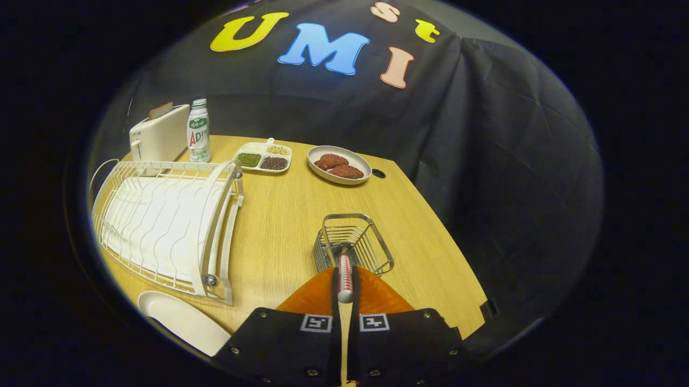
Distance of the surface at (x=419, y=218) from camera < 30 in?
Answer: yes
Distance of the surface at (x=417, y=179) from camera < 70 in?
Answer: yes
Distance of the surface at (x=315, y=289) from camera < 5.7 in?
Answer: yes
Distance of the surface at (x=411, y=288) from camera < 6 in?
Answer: no
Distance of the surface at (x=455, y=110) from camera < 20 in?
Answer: no
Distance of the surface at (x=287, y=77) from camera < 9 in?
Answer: no
